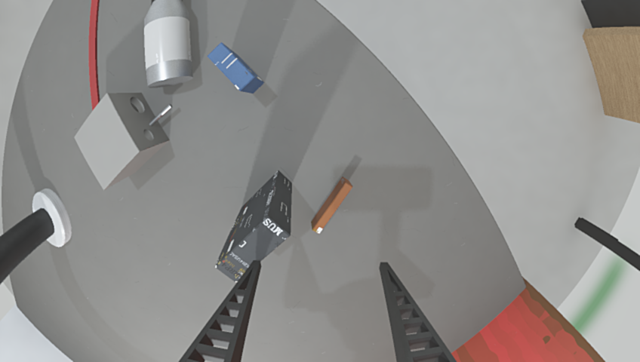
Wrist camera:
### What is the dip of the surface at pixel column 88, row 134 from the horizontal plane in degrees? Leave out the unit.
0

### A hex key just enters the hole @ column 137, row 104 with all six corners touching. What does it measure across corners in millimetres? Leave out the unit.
20

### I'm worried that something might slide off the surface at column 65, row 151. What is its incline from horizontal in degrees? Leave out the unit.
0

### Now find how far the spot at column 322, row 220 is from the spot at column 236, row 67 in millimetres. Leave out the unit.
154

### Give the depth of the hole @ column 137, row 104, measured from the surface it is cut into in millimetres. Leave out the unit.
8

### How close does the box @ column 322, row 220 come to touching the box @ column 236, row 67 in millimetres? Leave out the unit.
115

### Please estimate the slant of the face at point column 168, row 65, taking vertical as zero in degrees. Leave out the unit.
63

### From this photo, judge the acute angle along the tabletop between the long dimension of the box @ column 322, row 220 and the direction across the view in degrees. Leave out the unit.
57

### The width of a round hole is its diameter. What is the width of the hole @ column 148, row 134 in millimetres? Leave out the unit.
13

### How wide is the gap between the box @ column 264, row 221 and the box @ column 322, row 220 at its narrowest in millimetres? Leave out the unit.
38

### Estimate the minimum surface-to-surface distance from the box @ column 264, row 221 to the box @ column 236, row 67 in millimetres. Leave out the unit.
76

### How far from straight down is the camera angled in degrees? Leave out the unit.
19

